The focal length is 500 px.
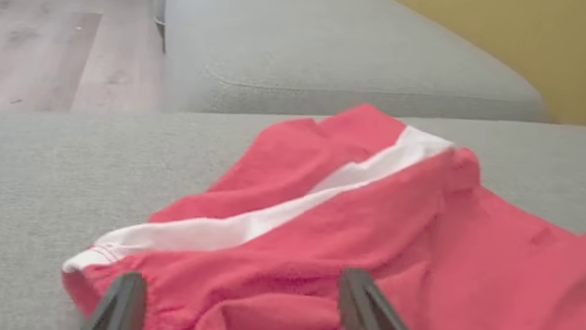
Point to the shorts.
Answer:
(401,263)

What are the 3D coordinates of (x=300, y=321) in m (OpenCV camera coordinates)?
(0.003, 0.060, 0.185)

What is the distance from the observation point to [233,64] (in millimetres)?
727

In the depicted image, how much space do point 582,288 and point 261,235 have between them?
7.03 inches

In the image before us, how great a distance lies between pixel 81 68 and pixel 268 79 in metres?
1.185

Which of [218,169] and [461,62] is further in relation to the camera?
[461,62]

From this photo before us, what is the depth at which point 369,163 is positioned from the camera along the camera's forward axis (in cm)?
28.5

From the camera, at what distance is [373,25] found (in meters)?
0.937

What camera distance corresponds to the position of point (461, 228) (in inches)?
12.55

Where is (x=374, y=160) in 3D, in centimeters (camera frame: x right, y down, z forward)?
(4.5, -0.1, 28.5)

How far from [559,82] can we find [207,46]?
0.570m

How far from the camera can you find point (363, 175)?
27.9cm

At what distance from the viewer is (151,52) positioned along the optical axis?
1.901 metres

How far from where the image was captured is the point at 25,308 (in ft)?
0.719

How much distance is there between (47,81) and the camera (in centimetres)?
150.2

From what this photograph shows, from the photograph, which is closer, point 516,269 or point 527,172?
point 516,269

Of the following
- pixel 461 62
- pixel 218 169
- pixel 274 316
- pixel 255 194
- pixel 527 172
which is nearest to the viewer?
pixel 274 316

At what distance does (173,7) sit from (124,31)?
2.961 feet
